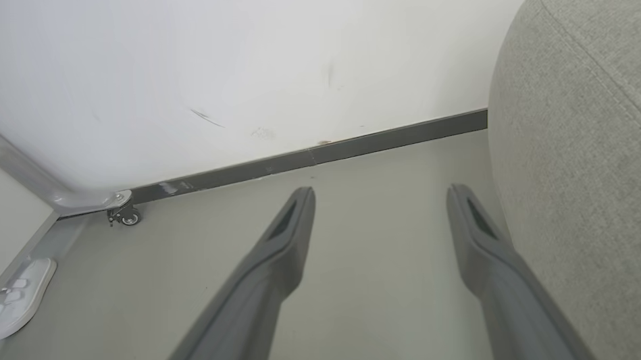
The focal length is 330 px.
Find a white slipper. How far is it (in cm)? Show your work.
Location: (18, 296)
Opposite edges: (9, 286), (36, 312)
Apparent span = √((36 − 9)² + (312 − 286)²) = 37 px
Actual span ≈ 7.4 cm
Depth = focal length × actual span ÷ apparent span = 330 × 7.4 ÷ 37 = 66.0 cm
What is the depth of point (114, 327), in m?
0.575
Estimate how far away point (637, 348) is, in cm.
13.2
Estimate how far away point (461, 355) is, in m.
0.396
